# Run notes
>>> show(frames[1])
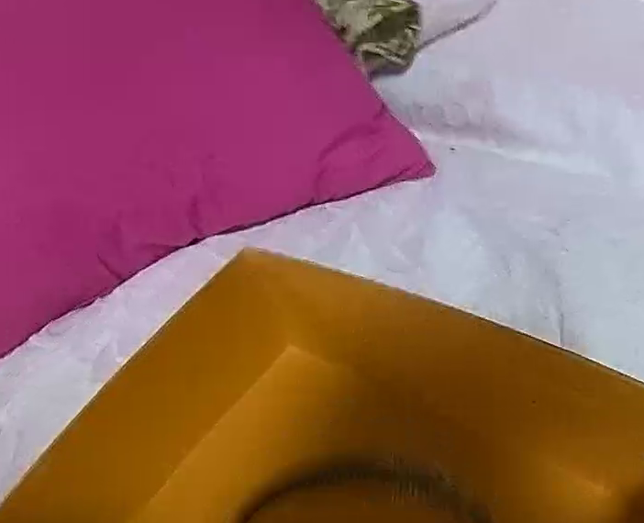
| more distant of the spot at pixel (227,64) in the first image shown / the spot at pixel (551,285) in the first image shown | the spot at pixel (227,64) in the first image shown |
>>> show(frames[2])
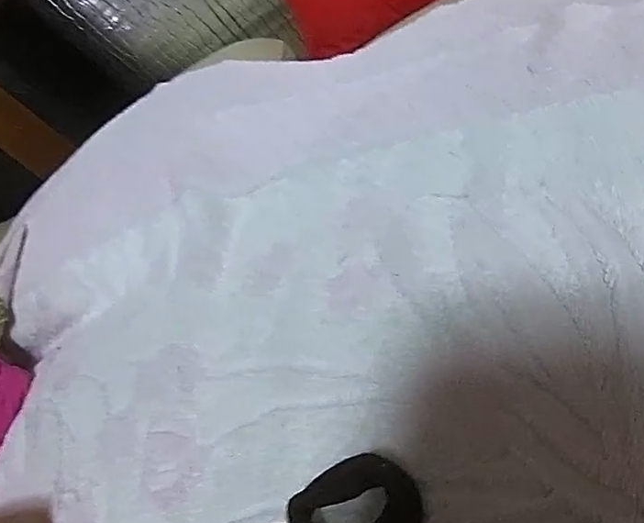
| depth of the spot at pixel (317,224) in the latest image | 31.5 cm |
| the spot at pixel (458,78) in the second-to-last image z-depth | 45.9 cm |
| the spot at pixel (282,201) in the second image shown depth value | 36.5 cm |
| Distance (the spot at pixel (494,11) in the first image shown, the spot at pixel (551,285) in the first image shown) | 32.0 cm |
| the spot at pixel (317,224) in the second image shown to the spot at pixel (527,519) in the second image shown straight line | 20.8 cm |
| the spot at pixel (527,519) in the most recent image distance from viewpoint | 13.8 cm |
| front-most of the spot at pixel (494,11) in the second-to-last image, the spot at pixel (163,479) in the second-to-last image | the spot at pixel (163,479) in the second-to-last image |
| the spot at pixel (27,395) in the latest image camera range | 53.7 cm |
